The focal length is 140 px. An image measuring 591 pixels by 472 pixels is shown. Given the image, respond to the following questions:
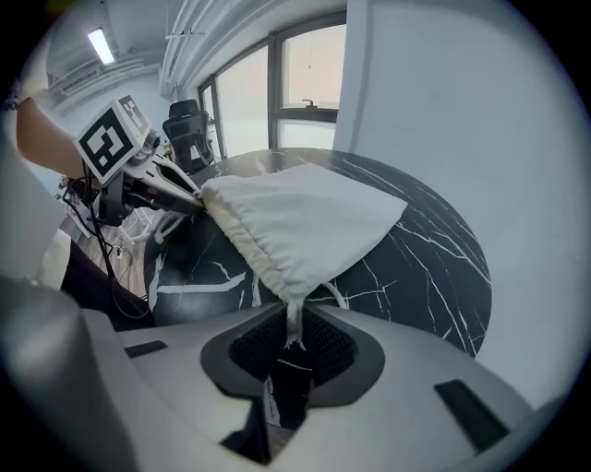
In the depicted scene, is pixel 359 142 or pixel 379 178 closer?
pixel 379 178

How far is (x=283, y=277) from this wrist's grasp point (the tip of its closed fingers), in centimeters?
2.5

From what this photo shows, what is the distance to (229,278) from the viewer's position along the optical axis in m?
0.127

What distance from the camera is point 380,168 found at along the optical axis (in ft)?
1.454

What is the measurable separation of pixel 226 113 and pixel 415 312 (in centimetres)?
286.2

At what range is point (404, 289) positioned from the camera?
12.4cm

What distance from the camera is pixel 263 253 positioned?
141 millimetres

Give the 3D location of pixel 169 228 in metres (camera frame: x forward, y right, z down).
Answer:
(0.171, -0.191, -0.009)

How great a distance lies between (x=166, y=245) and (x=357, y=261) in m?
0.244

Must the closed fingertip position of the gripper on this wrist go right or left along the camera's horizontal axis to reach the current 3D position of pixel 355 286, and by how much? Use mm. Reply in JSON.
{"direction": "right", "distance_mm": 68}

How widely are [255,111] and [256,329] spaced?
203.2 cm

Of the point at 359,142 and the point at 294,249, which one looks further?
the point at 359,142

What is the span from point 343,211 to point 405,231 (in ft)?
0.374

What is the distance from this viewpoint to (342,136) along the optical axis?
652 mm

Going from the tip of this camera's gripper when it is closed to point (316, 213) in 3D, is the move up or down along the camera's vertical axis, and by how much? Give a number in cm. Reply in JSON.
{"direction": "up", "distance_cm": 8.1}

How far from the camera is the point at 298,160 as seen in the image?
0.419m

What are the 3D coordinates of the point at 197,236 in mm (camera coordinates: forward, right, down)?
(164, -130, 3)

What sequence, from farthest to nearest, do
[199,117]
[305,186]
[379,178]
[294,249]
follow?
[199,117]
[379,178]
[305,186]
[294,249]

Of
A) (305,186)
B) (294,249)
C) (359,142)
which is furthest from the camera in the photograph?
(359,142)

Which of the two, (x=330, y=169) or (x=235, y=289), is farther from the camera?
(x=330, y=169)

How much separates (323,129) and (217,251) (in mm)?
1274

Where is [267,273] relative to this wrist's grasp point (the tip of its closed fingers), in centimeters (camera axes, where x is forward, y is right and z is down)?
(2.6, -2.0, -1.5)

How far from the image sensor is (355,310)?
111 millimetres

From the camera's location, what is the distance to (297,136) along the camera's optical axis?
119.8 centimetres

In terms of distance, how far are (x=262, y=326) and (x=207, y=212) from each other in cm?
19.5

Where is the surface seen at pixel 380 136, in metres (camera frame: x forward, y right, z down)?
(0.543, 0.426, -0.483)

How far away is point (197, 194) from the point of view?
0.631 ft
